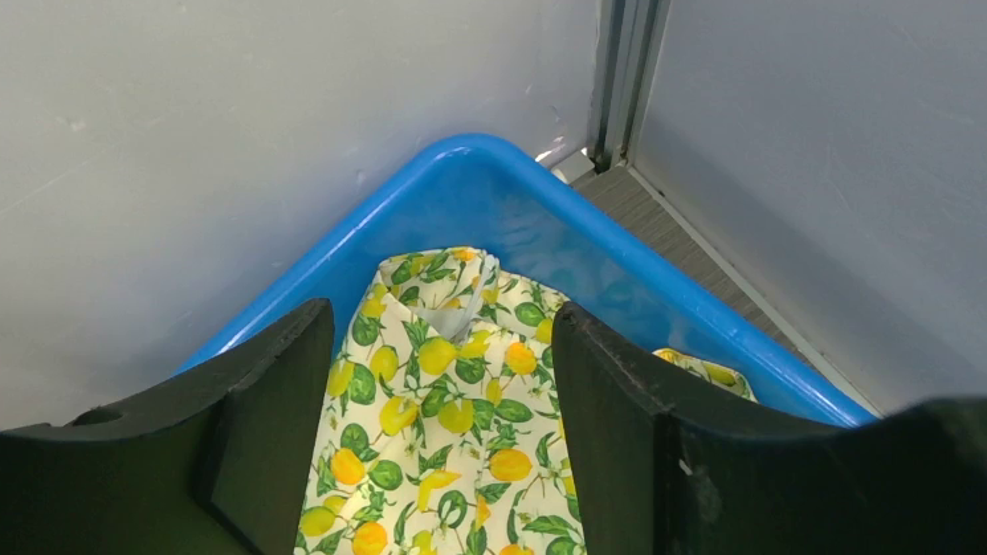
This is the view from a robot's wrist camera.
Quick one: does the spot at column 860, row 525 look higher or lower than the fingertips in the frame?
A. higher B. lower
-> B. lower
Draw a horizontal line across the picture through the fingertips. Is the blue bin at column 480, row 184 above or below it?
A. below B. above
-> B. above
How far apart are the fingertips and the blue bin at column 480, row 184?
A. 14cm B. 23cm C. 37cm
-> B. 23cm
